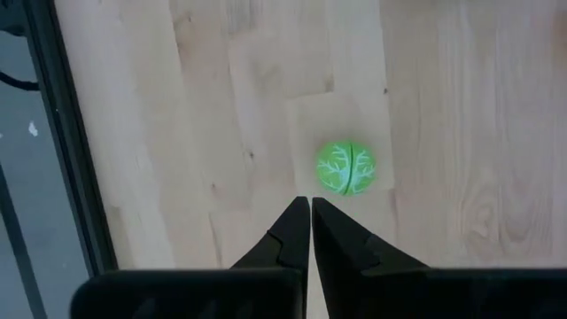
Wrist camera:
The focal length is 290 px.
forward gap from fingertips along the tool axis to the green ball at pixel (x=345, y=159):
12.5 cm
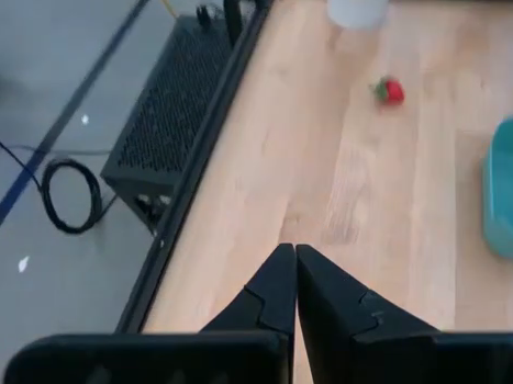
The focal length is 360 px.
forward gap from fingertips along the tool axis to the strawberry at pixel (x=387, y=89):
39.6 cm
